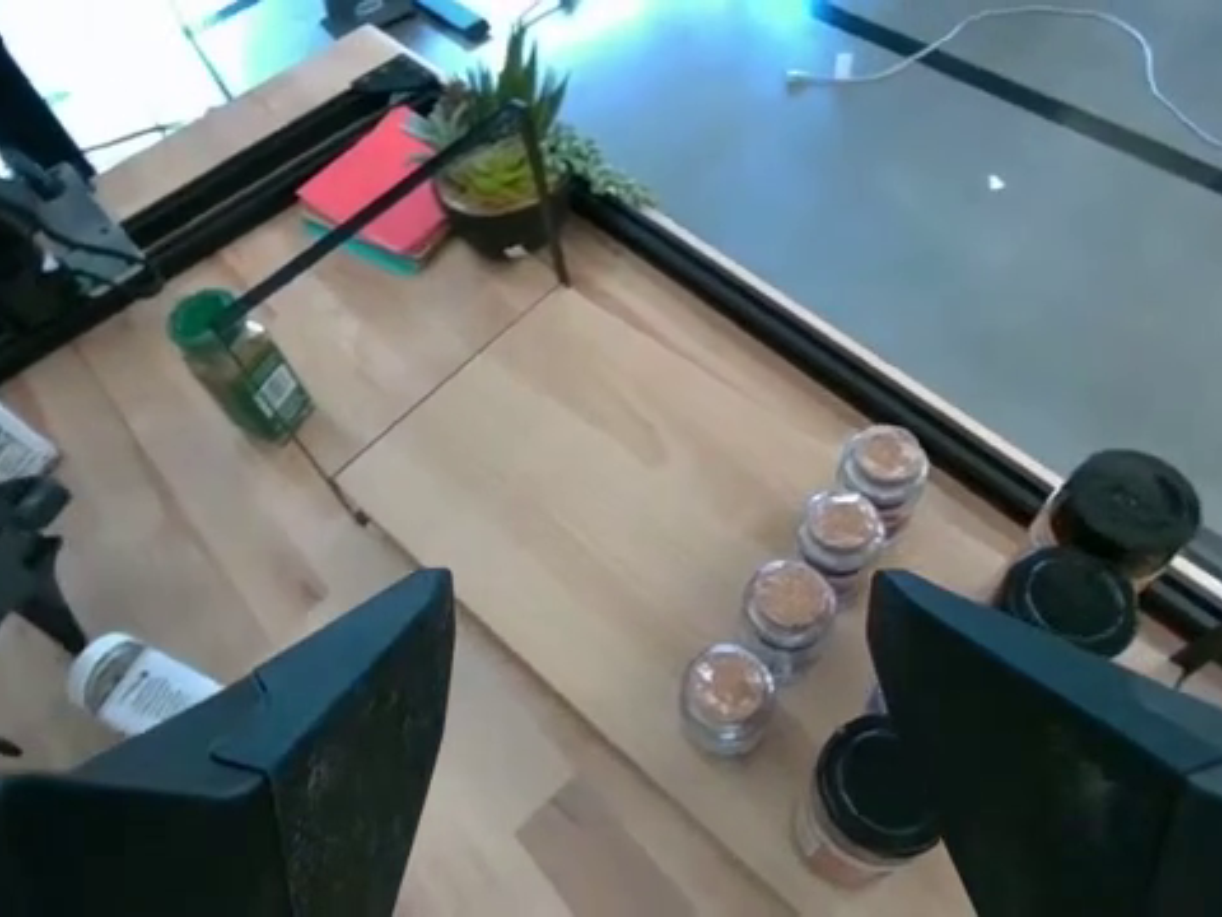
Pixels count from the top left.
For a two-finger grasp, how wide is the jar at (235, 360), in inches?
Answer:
Probably around 2 in.
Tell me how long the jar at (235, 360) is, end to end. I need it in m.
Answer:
It's 0.11 m long.
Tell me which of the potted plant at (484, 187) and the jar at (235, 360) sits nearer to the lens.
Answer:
The jar.
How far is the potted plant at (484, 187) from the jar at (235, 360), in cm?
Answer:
approx 21 cm
